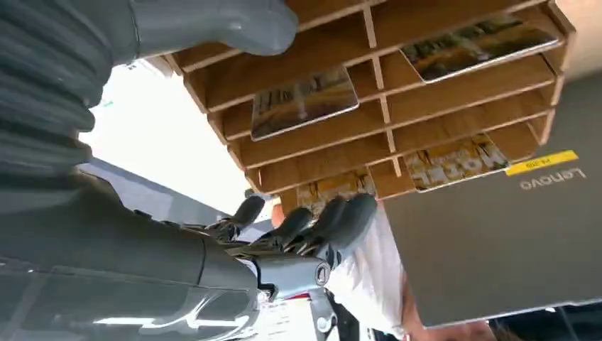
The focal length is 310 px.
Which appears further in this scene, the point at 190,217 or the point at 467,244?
the point at 190,217

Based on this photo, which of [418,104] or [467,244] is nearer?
[418,104]

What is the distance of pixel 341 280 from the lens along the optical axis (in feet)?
2.08

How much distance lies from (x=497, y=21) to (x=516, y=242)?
9.44 inches

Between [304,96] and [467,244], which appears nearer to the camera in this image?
[304,96]

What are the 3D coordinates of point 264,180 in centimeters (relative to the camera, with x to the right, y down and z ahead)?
(-2.8, 0.5, 23.1)

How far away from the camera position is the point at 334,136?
198 mm

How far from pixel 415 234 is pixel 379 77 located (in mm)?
223

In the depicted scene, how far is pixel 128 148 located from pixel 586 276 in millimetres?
470

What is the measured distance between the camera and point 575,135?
342 mm

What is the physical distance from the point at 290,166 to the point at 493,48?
14.2cm

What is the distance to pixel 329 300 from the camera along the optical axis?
1836mm

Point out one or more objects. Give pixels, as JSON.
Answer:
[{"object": "rack", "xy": [354, 143]}]

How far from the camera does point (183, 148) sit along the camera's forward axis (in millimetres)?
378

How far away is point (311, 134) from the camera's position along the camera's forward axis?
20.3cm

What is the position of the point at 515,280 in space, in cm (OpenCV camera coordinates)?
(20.0, 10.1, 28.4)

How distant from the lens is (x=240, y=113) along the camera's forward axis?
0.636 ft

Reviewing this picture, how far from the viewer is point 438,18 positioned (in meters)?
0.16
